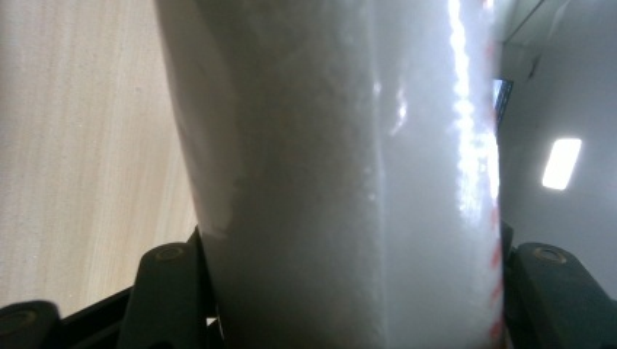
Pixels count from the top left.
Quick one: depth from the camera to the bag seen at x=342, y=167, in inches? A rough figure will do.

2 inches

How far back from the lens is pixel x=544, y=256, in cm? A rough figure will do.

7 centimeters

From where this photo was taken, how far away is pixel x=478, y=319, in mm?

64 millimeters

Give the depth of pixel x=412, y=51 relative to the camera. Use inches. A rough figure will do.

2 inches

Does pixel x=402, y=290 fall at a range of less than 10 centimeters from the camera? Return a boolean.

True

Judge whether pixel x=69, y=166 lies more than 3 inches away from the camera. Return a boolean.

True

